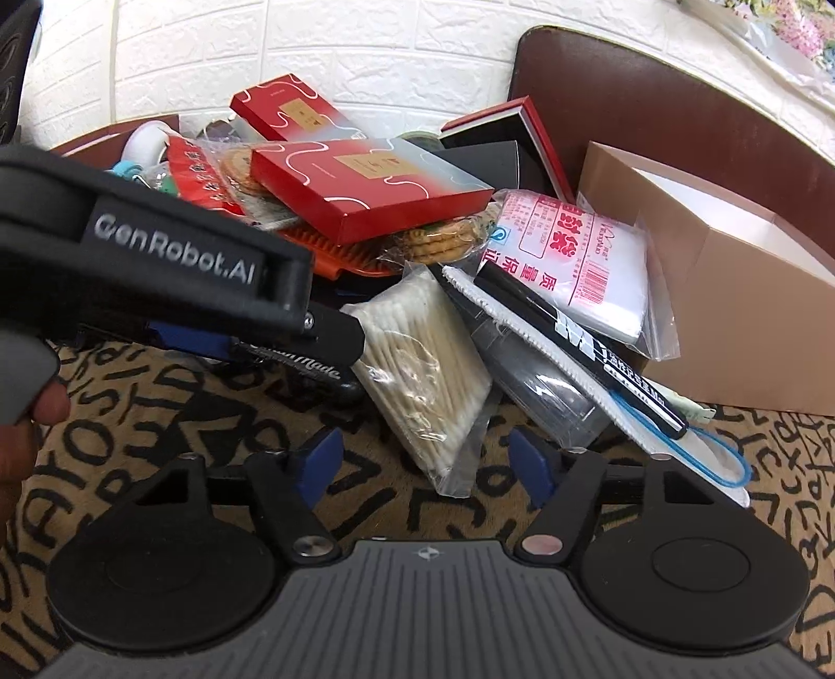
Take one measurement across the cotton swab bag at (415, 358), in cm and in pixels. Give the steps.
True span: about 8.9 cm
Edge pixels: (377, 295), (478, 463)
Span in the image = sqrt((478 - 377)^2 + (463 - 295)^2) = 196 px
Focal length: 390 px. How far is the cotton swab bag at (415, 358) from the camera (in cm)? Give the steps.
Distance = focal length * true span / span in the image = 390 * 8.9 / 196 = 17.7 cm
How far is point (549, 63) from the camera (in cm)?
33.1
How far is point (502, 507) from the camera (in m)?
0.158
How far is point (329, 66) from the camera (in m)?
0.374
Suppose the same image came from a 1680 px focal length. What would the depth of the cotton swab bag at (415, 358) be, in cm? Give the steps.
Distance = focal length * true span / span in the image = 1680 * 8.9 / 196 = 76.3 cm
